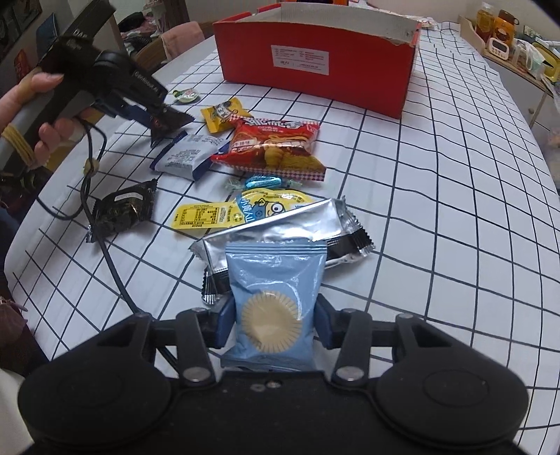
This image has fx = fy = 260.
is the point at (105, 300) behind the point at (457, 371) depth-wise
yes
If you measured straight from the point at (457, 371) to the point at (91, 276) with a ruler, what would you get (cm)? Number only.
27.7
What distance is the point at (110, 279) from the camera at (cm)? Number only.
20.4
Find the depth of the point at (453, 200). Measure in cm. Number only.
21.3
